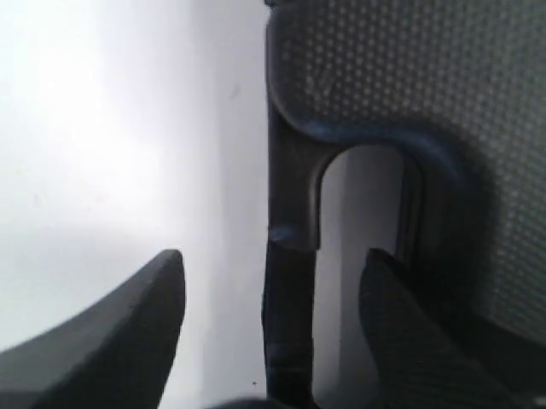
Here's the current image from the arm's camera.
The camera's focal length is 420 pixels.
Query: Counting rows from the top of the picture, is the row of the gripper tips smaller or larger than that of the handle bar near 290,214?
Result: The row number is larger for the gripper tips.
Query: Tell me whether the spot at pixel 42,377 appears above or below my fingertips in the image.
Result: In the image, the spot at pixel 42,377 is below the fingertips.
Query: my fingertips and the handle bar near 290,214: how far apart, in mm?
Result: Close to 27 millimetres.
